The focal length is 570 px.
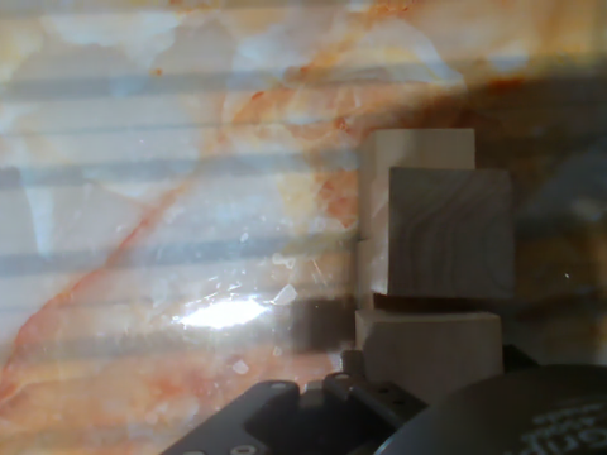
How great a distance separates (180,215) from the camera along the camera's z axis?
0.305m

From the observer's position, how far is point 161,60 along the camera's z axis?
1.015 feet

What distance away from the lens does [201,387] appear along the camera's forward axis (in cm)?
30.2

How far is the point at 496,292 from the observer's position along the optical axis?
20.7 cm

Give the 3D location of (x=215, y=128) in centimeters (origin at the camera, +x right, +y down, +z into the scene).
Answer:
(-4.7, -5.3, 30.8)

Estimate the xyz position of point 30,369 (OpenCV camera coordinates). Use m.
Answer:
(-0.139, 0.073, 0.301)

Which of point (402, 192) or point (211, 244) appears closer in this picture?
point (402, 192)

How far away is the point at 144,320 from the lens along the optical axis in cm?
30.3

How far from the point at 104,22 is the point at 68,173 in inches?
3.25

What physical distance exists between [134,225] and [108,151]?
1.64 inches

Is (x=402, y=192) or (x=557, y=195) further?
(x=557, y=195)

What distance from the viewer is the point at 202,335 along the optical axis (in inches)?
11.92

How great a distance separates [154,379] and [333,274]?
0.352 ft

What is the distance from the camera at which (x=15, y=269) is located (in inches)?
11.93

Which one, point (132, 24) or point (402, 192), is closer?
point (402, 192)

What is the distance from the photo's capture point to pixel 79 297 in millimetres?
303

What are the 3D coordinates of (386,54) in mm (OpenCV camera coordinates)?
(45, -95, 312)

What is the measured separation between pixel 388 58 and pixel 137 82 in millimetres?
135

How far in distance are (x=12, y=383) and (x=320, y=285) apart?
165 mm

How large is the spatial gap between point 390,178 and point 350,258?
103 mm

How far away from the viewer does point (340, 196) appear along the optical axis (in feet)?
1.009
